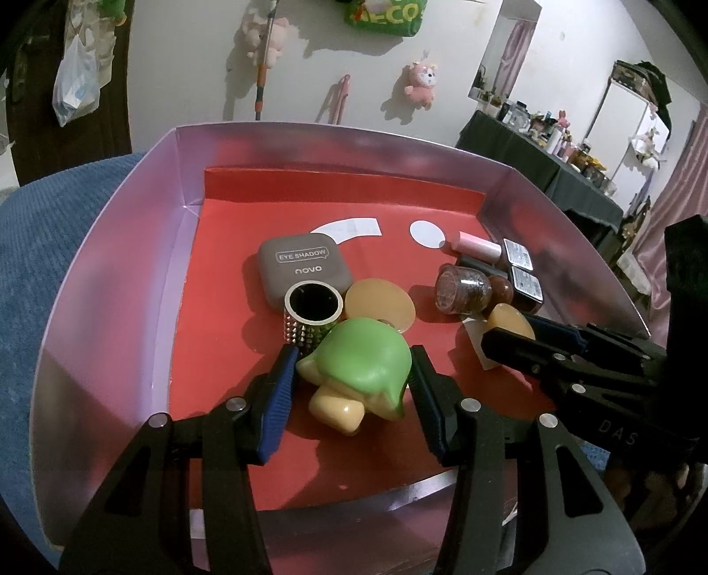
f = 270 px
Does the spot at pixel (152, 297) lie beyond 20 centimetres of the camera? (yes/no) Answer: no
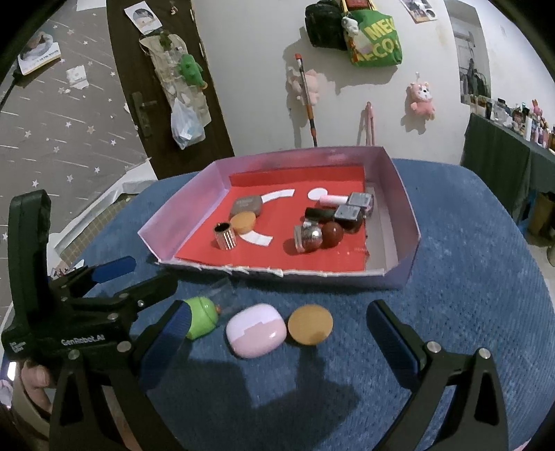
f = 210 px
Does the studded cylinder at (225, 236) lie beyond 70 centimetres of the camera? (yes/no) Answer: no
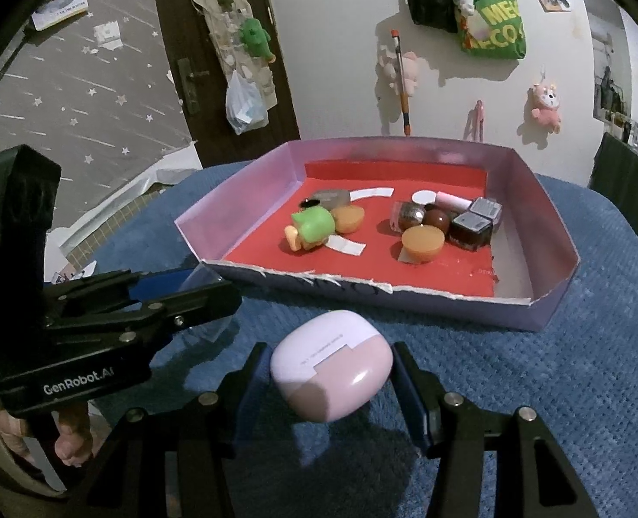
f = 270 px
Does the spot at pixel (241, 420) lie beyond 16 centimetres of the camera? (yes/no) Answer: no
